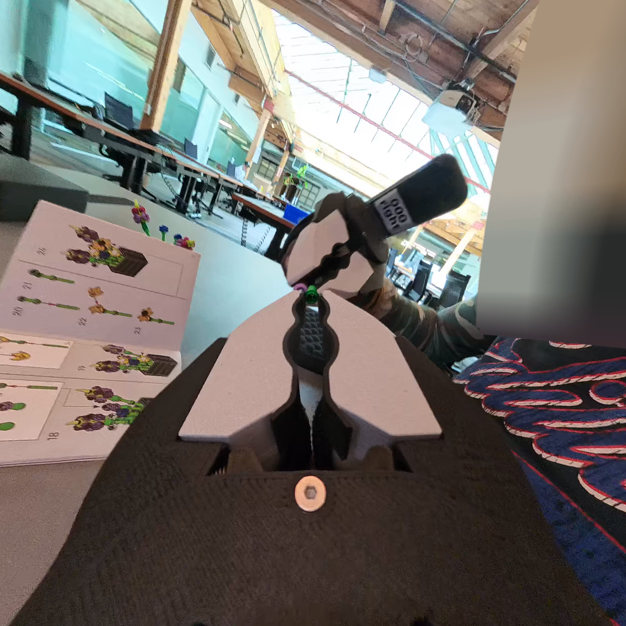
farthest of the spot at (x=32, y=228) and the spot at (x=78, y=68): The spot at (x=78, y=68).
the open instruction booklet at pixel (x=95, y=305) distance to camera: 20.8 cm.
the spot at (x=181, y=518) distance to camera: 4.6 cm.
depth separation the spot at (x=491, y=359) to the spot at (x=58, y=201): 7.2 cm.
the spot at (x=625, y=455) camera distance: 15.0 cm.
camera-to-spot at (x=3, y=485) distance: 11.6 cm.
d(the spot at (x=181, y=518), the open instruction booklet at pixel (x=95, y=305)): 22.5 cm.
